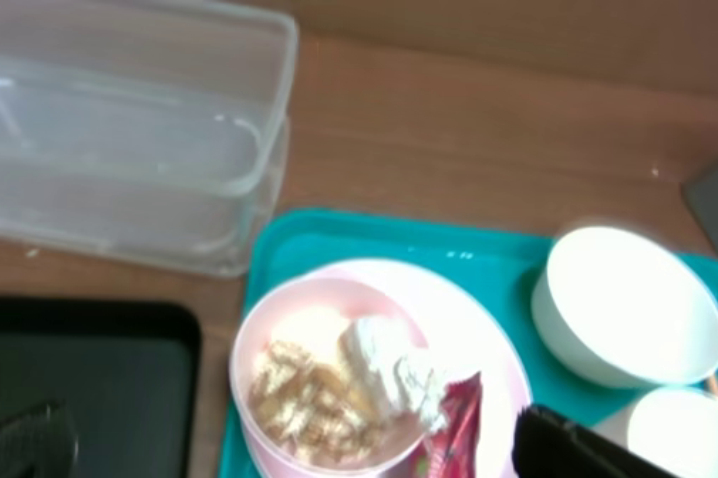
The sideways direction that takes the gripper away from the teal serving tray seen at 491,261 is left.
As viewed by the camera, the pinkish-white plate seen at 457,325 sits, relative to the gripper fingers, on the right.
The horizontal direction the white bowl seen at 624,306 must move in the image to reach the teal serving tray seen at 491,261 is left.
